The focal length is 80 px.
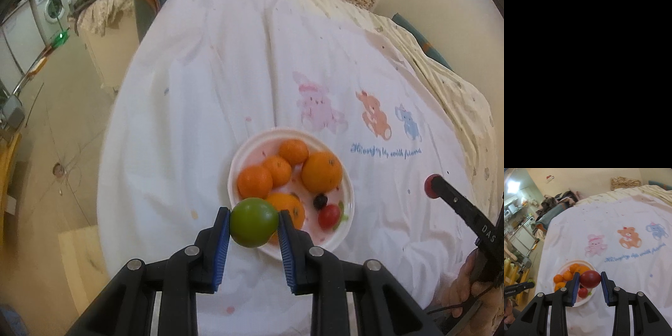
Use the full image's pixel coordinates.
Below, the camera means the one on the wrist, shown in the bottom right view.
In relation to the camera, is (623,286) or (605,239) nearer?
(623,286)

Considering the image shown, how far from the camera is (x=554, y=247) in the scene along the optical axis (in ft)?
1.521

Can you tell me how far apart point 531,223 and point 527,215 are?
0.463 metres

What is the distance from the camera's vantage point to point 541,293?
67 millimetres

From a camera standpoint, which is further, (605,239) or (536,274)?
(536,274)

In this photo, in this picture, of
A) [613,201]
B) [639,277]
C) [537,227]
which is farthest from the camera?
[613,201]

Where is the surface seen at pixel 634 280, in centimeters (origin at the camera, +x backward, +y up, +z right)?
(-20.9, -9.1, 14.5)

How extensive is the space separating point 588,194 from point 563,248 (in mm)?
1287

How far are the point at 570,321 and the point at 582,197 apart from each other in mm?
1533

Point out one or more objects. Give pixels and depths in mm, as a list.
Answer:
- dark red fruit [590, 280]: 109 mm
- small red tomato [582, 292]: 238 mm

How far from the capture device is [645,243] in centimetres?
26.8

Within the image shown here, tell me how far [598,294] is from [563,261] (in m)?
0.242

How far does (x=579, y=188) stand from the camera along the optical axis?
3.605 feet

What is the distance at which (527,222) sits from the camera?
203.1 cm

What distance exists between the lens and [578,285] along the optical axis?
3.95 inches

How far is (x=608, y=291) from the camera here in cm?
7.5

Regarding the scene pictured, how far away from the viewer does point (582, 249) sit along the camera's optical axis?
15.56 inches

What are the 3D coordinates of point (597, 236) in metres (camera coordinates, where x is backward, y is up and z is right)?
(-0.418, 0.086, 0.052)
